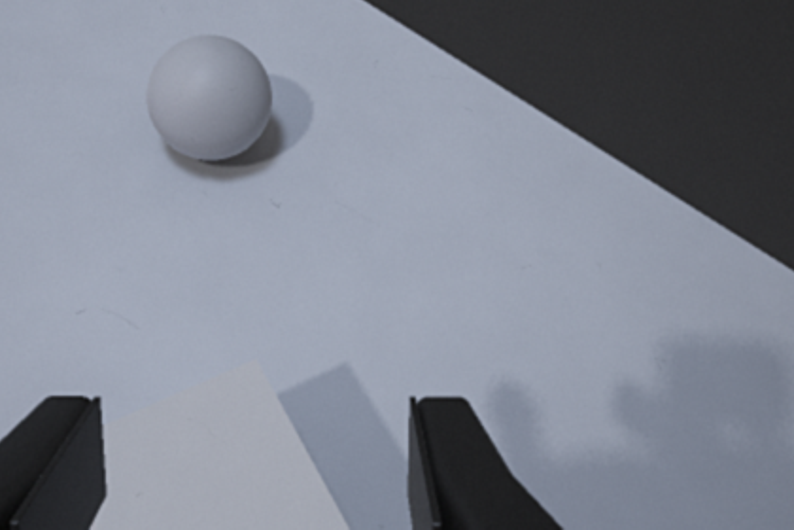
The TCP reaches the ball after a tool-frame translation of 46 millimetres left, 20 millimetres up and 253 millimetres forward.
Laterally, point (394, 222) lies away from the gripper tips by 35 millimetres right.
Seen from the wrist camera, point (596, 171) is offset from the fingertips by 141 millimetres right.
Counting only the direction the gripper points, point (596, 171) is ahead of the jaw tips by 320 millimetres.
